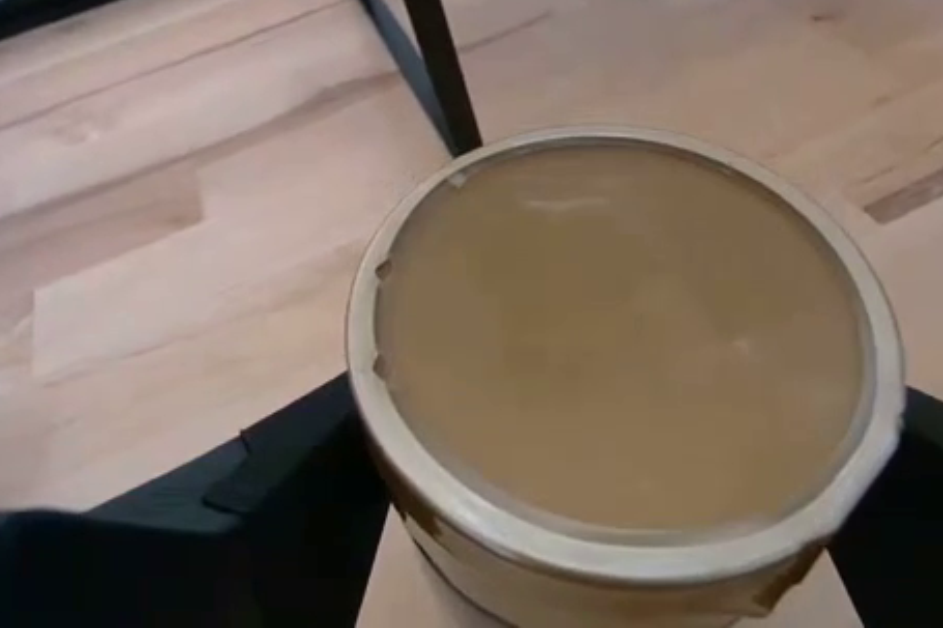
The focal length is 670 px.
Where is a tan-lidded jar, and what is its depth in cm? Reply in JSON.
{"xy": [624, 334], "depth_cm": 7.7}
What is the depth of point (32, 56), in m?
0.38
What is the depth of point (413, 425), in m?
0.06
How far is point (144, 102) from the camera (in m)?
0.33
